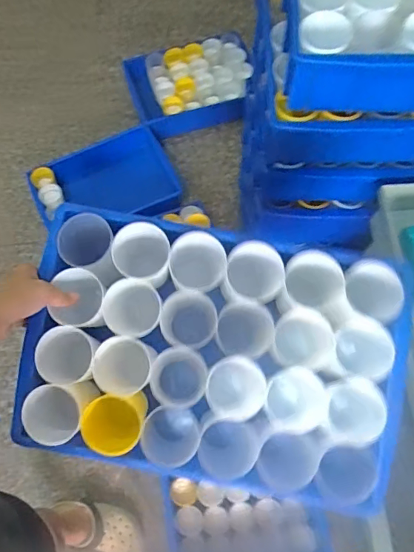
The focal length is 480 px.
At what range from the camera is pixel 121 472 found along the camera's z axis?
118.6cm

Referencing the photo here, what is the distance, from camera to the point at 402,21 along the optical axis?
2.068 ft

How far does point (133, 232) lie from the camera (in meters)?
0.541

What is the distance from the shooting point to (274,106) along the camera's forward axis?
725 mm

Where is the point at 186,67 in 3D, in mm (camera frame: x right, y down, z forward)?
(-72, -645, 1517)

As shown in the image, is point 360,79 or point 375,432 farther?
point 360,79

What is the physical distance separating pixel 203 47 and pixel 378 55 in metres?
1.101

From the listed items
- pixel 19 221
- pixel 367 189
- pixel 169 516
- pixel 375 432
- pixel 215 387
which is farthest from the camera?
pixel 19 221

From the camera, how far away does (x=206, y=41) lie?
159.0cm

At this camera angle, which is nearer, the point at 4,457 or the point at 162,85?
the point at 4,457

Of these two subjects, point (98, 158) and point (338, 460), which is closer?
point (338, 460)

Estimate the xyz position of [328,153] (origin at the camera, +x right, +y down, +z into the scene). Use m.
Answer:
(0.183, -0.188, 0.766)

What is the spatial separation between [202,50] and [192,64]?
0.233 ft

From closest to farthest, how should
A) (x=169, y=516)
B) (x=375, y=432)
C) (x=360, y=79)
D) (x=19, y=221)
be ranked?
(x=375, y=432), (x=360, y=79), (x=169, y=516), (x=19, y=221)

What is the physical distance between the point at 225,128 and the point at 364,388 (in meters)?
1.202

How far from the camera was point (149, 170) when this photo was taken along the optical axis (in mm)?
1459

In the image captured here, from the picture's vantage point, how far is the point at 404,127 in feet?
2.359

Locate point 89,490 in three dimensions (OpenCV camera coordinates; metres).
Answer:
(-0.301, 0.545, 1.185)

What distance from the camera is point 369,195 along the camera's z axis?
854 millimetres

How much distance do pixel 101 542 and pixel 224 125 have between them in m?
1.231

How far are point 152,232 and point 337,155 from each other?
0.372m

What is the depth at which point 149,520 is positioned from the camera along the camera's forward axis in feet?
3.762

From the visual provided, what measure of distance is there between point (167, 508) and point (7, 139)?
3.991 ft
